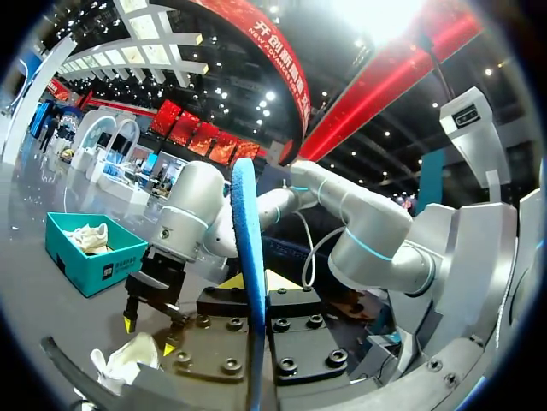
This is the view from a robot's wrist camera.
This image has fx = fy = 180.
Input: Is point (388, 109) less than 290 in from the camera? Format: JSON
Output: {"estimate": true}
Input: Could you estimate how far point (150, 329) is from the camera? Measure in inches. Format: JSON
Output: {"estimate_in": 13.6}
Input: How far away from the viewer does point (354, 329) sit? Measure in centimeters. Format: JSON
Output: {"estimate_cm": 223.8}
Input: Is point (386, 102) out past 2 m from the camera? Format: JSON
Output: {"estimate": true}
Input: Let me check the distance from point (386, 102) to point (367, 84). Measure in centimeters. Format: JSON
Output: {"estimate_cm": 60.1}
